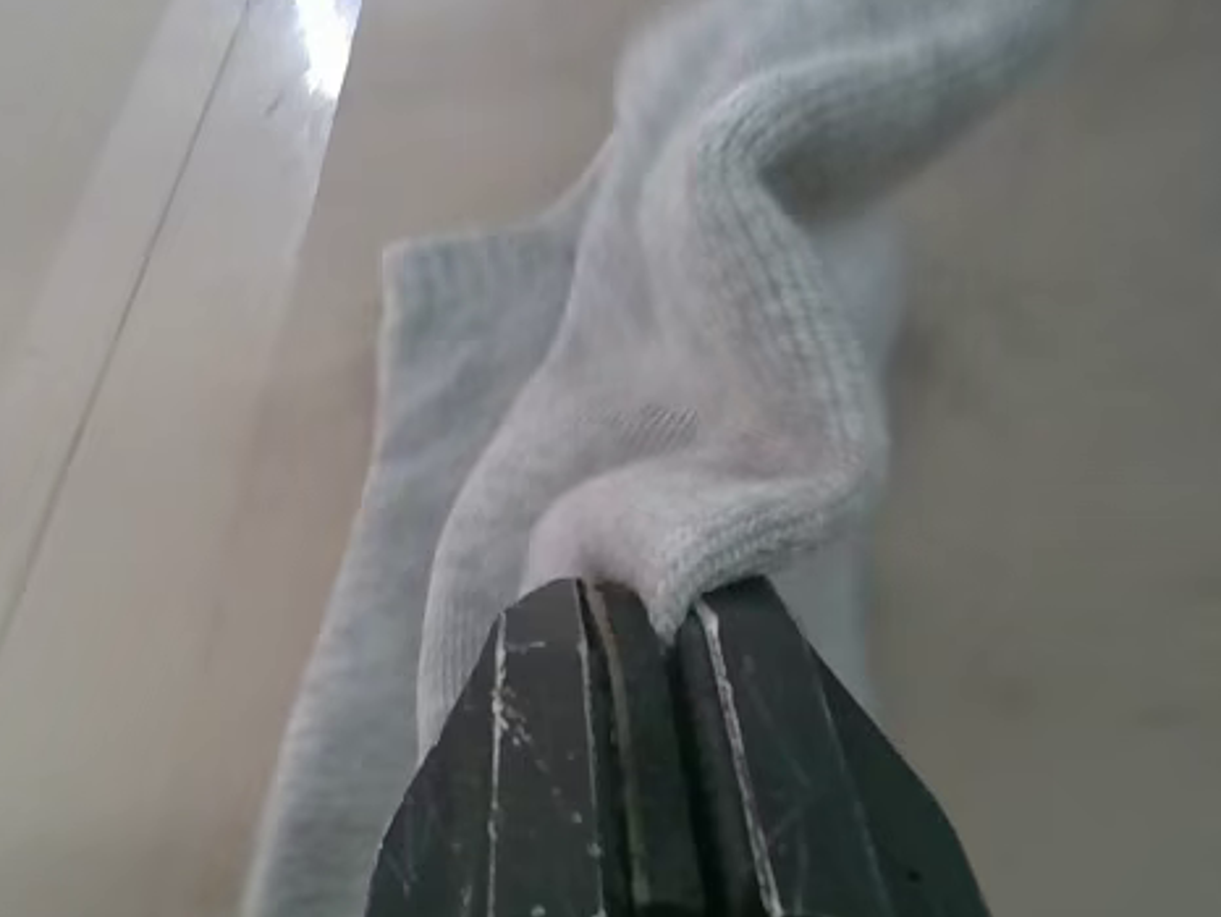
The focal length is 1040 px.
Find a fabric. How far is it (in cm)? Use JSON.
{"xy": [630, 378], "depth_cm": 12.3}
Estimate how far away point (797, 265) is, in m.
0.089
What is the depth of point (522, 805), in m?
0.062
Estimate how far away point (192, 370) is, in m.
0.202
